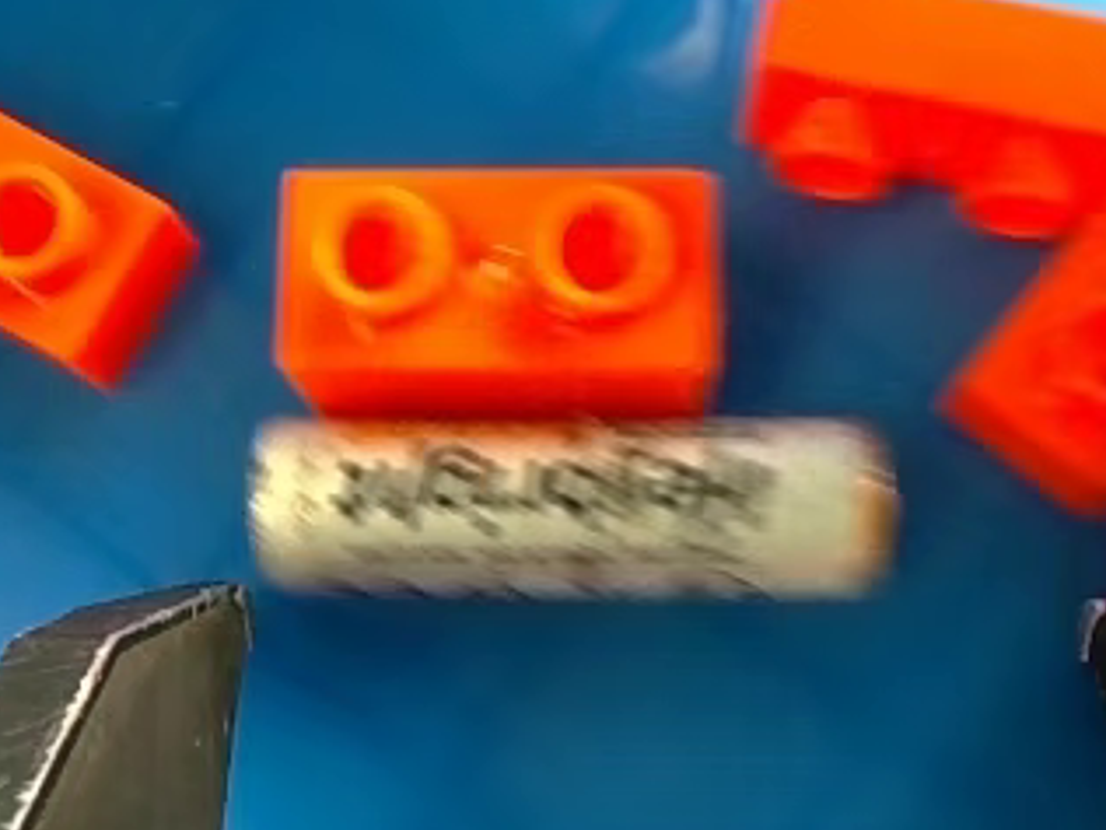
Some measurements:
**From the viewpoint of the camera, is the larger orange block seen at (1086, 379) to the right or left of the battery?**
Right.

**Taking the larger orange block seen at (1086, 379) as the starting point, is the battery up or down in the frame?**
Down.

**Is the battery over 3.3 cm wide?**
No.

